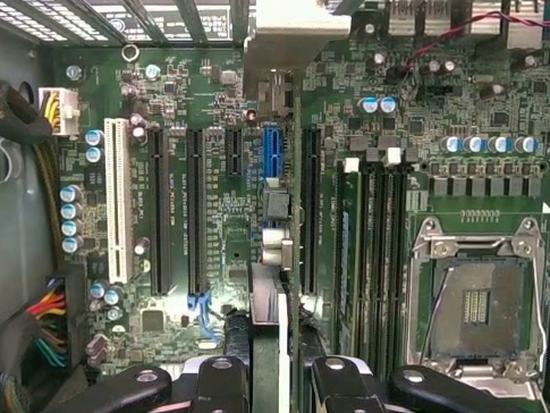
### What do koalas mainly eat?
Koalas mainly eat eucalyptus leaves.

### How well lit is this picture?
Brightly lit overall

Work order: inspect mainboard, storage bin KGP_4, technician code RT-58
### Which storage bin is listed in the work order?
The storage bin listed is KGP_4.

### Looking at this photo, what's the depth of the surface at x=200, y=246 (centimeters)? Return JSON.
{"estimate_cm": 24.3}

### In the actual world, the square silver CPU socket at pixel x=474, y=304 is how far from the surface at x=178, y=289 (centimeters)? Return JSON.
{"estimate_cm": 16.7}

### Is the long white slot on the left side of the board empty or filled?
Empty

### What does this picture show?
It shows a green circuit board with slots, connectors and a metal-framed socket, with black gripper fingers at the bottom edge.

